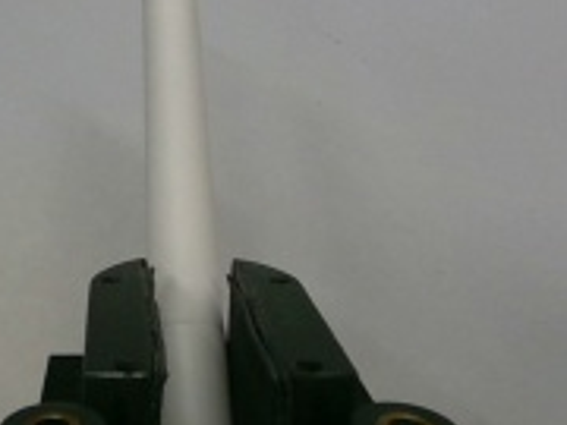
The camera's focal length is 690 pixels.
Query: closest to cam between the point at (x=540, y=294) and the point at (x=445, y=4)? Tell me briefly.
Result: The point at (x=540, y=294), by the look of it.
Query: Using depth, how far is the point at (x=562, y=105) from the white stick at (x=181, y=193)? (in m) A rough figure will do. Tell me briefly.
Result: approx 0.18 m
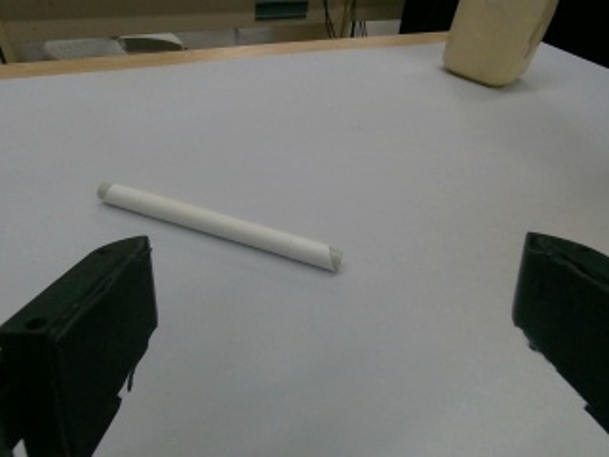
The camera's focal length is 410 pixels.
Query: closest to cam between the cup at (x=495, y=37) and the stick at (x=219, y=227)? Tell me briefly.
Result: The stick, by the look of it.
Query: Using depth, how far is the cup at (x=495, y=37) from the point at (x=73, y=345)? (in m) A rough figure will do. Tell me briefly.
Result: approx 0.47 m
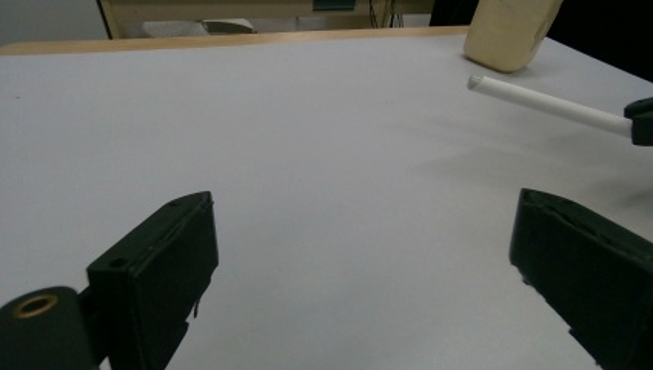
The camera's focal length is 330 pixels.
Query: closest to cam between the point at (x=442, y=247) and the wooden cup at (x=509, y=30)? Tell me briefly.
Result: The point at (x=442, y=247), by the look of it.
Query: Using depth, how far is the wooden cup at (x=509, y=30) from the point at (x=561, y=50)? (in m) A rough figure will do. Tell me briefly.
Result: approx 0.23 m
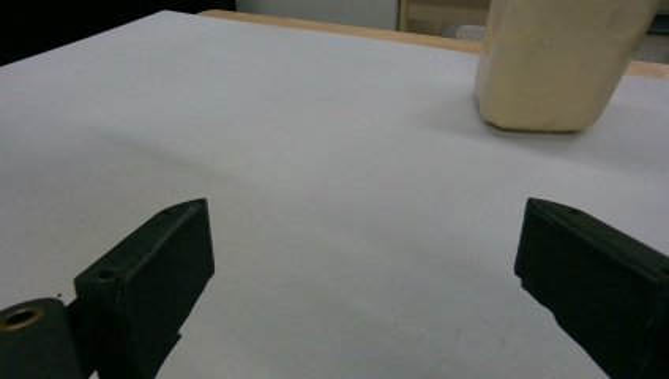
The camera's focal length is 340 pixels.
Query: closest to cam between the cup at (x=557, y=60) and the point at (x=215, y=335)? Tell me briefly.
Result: The point at (x=215, y=335), by the look of it.
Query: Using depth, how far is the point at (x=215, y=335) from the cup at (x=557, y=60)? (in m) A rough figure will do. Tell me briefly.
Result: approx 0.25 m
